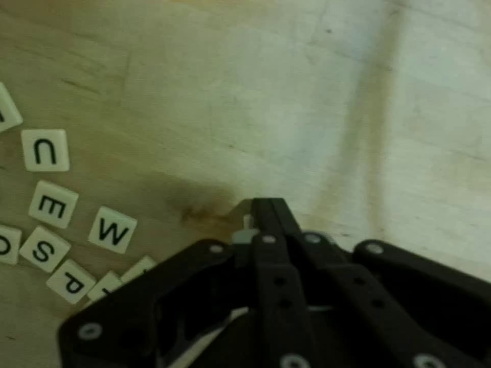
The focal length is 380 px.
[request] Is the letter block at (71, 281) too wide to go between the gripper's fingers at their full opening of 3 cm?
a: No
b: Yes
[reply] a
[request] In the image, should the letter block at (71, 281) move up or down to reach the tile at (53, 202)?
a: up
b: down
[reply] a
[request] Is the measured width of the tile below 4 cm?
a: No
b: Yes
[reply] b
[request] The camera is staying still. Which way should the letter block at (71, 281) move so it's centred from side to side in the photo?
a: left
b: right
[reply] b
